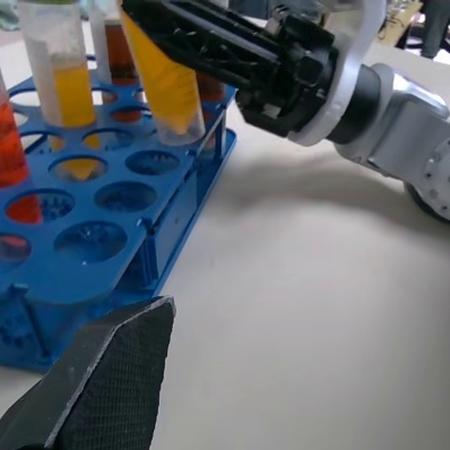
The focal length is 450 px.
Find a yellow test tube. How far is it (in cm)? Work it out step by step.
Pixel: (170, 81)
Edges: (141, 81), (186, 68)
Span in the image = √((186 - 141)² + (81 - 68)²) = 47 px
Real span ≈ 2.5 cm
Distance = focal length × real span / span in the image = 450 × 2.5 / 47 = 23.9 cm
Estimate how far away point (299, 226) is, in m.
0.28
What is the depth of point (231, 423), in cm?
17.6
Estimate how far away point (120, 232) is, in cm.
19.6
